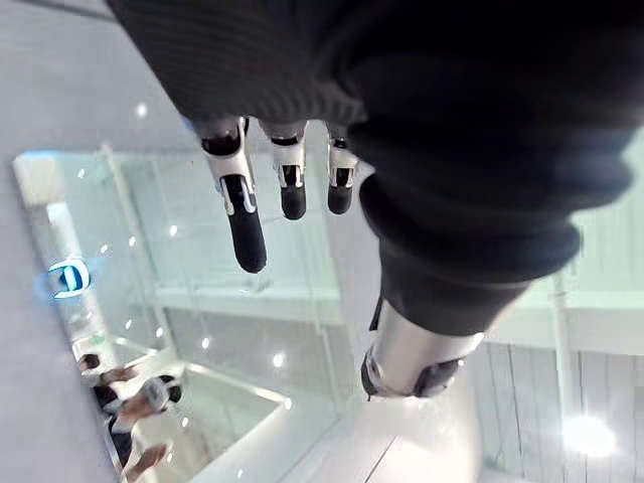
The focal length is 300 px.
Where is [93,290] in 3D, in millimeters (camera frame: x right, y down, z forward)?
(-362, 61, 459)

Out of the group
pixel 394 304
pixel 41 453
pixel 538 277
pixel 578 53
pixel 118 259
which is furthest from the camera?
pixel 118 259

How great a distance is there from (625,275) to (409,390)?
1.950 meters

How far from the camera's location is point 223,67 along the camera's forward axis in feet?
0.196

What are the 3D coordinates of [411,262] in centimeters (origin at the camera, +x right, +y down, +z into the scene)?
(1.8, 0.3, 6.7)

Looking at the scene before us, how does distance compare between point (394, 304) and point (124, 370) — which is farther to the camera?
point (124, 370)

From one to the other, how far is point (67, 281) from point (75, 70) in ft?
1.023

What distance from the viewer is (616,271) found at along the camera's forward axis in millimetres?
1485

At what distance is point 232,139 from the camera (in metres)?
0.095

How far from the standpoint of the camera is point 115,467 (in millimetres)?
439

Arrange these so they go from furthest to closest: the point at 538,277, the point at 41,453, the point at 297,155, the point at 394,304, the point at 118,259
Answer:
the point at 118,259, the point at 41,453, the point at 297,155, the point at 394,304, the point at 538,277

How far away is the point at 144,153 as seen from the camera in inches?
20.55

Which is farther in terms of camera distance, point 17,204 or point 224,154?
point 17,204

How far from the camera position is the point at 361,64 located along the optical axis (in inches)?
1.91

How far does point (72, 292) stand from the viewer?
419 mm

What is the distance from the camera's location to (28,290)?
0.383 m

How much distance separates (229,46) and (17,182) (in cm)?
50.7

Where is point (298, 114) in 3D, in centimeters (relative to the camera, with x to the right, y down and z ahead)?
(-0.8, -3.4, 7.4)

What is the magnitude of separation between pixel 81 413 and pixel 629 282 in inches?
82.15

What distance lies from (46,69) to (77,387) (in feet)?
1.463

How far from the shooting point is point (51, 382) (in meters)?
0.393

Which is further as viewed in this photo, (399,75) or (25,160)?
(25,160)

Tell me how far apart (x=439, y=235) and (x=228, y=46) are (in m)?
0.053
